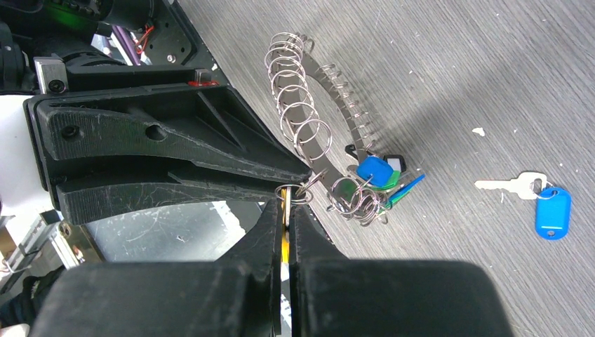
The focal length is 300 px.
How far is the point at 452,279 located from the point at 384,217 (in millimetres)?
309

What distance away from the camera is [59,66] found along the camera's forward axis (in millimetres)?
128

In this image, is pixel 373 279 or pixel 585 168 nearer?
pixel 373 279

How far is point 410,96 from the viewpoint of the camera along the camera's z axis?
29.3 cm

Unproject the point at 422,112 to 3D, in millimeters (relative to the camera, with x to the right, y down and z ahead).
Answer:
(124, -57, 291)

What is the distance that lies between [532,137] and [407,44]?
0.137 meters

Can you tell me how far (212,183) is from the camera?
16.1cm

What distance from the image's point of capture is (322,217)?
14.24 inches

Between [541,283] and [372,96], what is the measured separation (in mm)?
236

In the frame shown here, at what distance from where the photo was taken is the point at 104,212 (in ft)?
0.495

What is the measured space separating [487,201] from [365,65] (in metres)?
0.175

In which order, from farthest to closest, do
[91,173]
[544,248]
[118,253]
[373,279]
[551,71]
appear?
[118,253] → [544,248] → [551,71] → [91,173] → [373,279]

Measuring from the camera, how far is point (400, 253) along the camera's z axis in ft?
1.082

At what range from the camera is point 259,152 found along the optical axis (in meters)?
0.165

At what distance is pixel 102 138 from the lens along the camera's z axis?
0.134 m

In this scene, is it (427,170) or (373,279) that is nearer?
(373,279)

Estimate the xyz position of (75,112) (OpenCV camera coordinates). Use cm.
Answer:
(-8.9, -2.4, 12.3)
